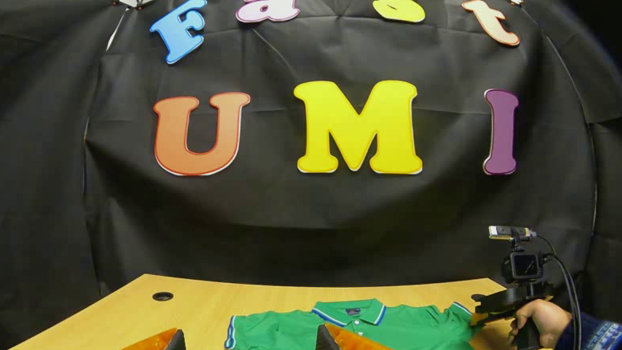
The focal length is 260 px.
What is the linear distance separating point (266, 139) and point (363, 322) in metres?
0.572

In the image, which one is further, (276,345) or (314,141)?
(314,141)

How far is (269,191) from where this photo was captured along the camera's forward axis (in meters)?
0.675

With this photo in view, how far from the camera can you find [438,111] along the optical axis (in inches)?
25.10

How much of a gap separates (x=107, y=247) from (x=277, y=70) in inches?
33.08

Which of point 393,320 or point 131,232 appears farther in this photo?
point 131,232

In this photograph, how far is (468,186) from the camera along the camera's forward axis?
0.638m

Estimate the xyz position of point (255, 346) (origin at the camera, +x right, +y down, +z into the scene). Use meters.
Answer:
(-0.080, 0.324, 0.331)

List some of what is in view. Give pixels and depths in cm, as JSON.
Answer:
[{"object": "wooden table", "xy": [195, 308], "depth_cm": 44.1}]

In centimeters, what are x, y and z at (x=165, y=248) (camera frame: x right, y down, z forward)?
(-44.3, 24.7, 65.6)

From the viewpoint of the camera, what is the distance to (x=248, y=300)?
51.6 cm

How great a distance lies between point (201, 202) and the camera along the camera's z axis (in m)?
0.651

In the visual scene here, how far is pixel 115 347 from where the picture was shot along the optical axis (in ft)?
0.790

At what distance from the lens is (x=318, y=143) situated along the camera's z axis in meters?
0.687

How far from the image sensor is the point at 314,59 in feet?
2.291

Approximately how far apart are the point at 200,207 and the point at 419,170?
60.9cm

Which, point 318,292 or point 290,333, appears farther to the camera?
point 318,292

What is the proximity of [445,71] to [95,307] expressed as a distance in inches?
45.80
